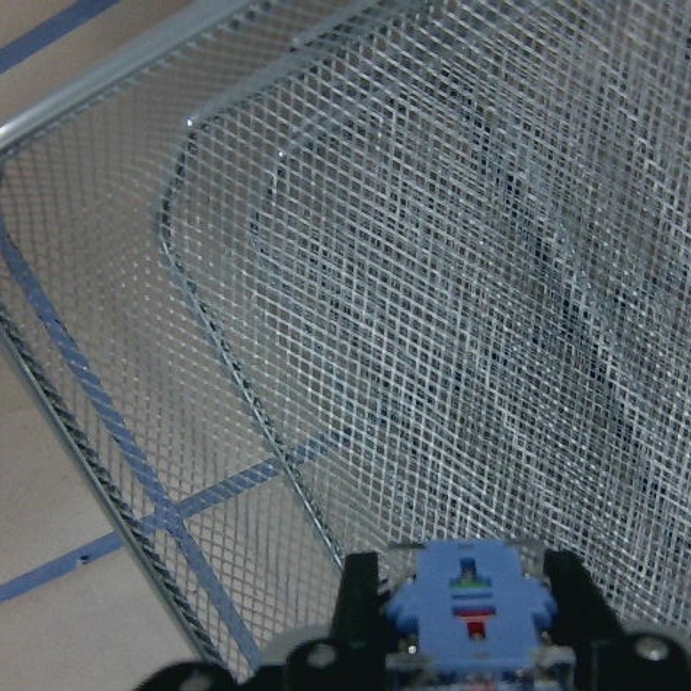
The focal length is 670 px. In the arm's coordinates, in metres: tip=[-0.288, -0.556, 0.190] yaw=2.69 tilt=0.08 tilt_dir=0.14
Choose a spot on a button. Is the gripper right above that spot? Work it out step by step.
Button: at (469, 610)
Going straight down, the gripper lands at: (460, 429)
Offset right in the picture ≈ 0.001 m
Offset up in the picture ≈ 0.012 m, after correcting for the viewing angle (in raw pixels, the point is below the landing spot)
Picture right, in the arm's axes = (cos(yaw), sin(yaw)) = (cos(2.69), sin(2.69)) = (-0.900, 0.436)
Picture up, in the arm's axes = (-sin(yaw), cos(yaw)) = (-0.436, -0.900)
Move = offset right × picture right + offset up × picture up = 0.001 × (-0.900, 0.436) + 0.012 × (-0.436, -0.900) = (-0.006, -0.010) m
New position = tip + move = (-0.288, -0.556) + (-0.006, -0.010) = (-0.294, -0.566) m
Length of the move = √((-0.006)² + (-0.010)²) = 0.012 m
Lined up (within 0.02 m)? 0.012 < 0.02, so yes
